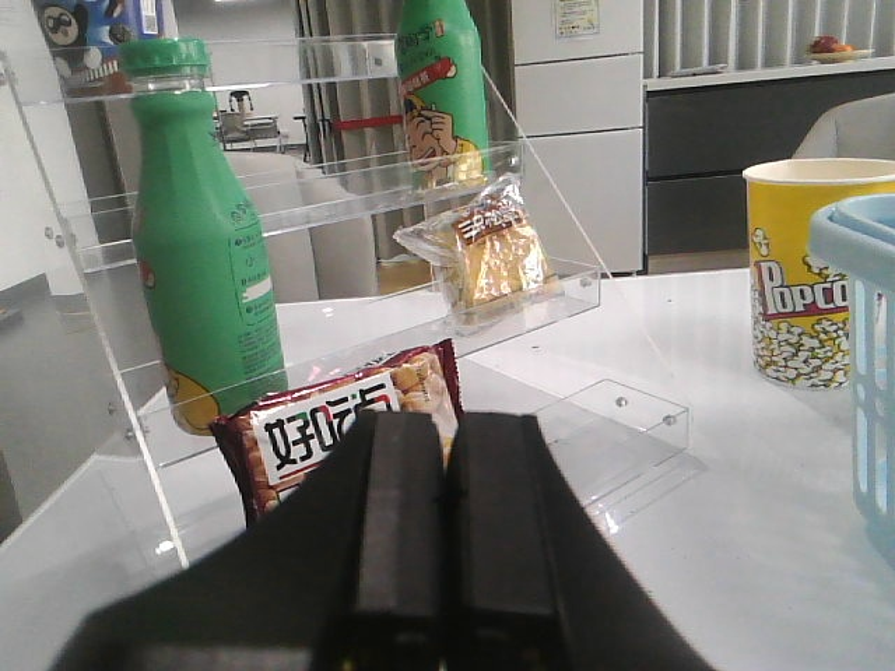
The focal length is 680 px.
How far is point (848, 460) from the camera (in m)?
0.478
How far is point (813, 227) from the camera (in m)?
0.366
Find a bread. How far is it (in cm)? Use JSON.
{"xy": [488, 259], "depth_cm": 49.0}
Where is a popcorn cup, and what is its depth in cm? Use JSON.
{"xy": [813, 274], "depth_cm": 54.4}
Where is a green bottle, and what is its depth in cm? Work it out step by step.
Location: (202, 264)
Endpoints: (135, 245), (259, 219)
Size in the image = √((259 - 135)² + (245 - 219)²) = 127 px
Actual size ≈ 6.3 cm
Depth = focal length · actual size / size in the image = 680 · 6.3 / 127 = 33.7 cm
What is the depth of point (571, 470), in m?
0.498
